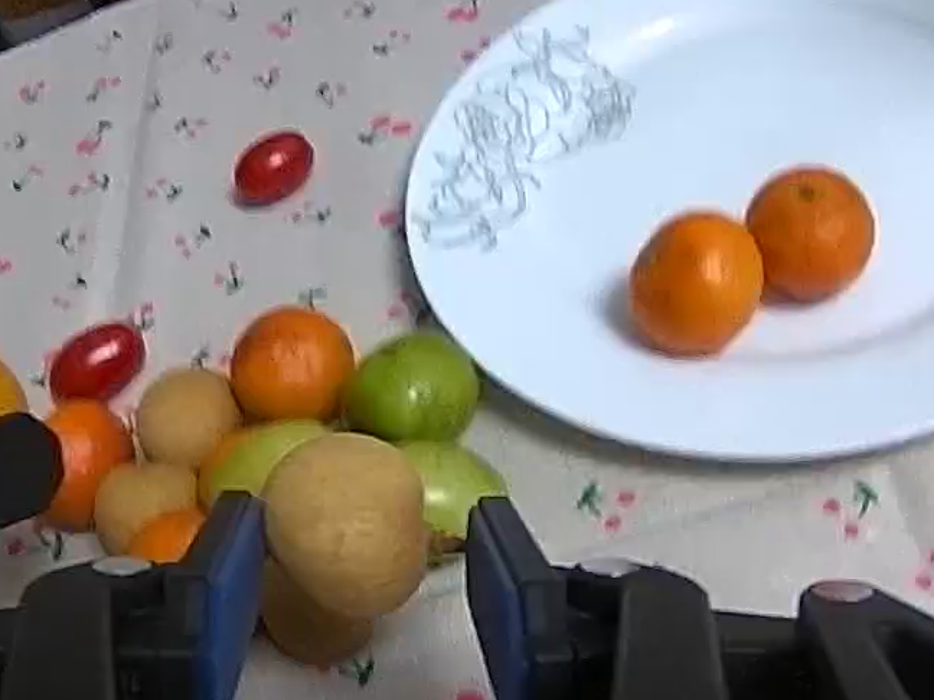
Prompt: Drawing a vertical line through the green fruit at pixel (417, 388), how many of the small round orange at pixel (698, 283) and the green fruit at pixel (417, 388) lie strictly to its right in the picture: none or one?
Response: one

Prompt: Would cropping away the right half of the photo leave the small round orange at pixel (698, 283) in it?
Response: no

